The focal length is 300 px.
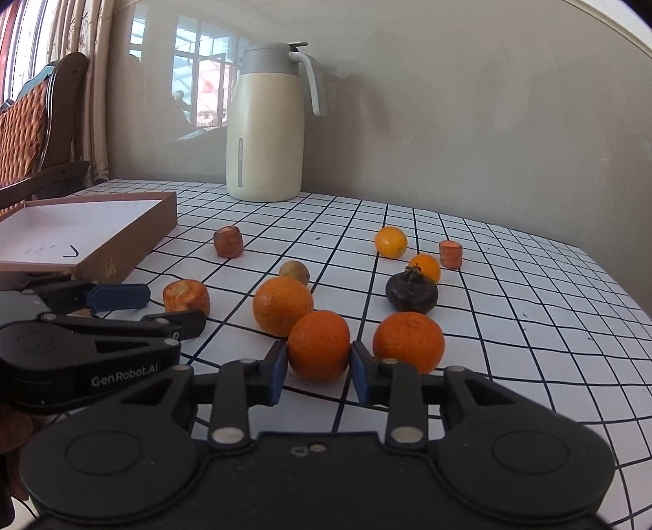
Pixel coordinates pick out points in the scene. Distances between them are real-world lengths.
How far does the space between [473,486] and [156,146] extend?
82.1 centimetres

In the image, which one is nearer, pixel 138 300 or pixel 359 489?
pixel 359 489

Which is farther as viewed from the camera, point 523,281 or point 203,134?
point 203,134

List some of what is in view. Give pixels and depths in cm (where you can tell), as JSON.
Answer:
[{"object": "brownish-green fruit", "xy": [294, 272]}, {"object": "dark round fruit", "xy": [412, 292], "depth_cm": 22.3}, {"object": "wooden chair", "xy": [45, 118]}, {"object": "cream jug", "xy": [265, 122], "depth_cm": 42.0}, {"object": "orange", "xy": [319, 344], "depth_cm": 13.3}]

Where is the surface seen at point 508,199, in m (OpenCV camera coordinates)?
(0.365, -0.149, 0.487)

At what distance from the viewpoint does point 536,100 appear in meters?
0.384

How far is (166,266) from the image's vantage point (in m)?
0.275

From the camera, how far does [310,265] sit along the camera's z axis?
0.295 metres

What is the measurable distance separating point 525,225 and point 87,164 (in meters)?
1.073

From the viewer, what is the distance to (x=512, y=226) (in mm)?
505

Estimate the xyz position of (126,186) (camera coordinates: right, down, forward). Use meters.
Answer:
(-0.443, -0.208, 0.577)

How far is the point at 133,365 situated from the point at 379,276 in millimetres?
230

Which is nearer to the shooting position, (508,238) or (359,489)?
(359,489)

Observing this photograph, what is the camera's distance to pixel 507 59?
1.206 feet

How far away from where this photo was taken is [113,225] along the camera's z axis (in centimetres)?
35.3

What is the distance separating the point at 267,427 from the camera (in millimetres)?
135

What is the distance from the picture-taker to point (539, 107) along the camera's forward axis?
38.8 centimetres

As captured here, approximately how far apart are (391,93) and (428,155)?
0.435 feet
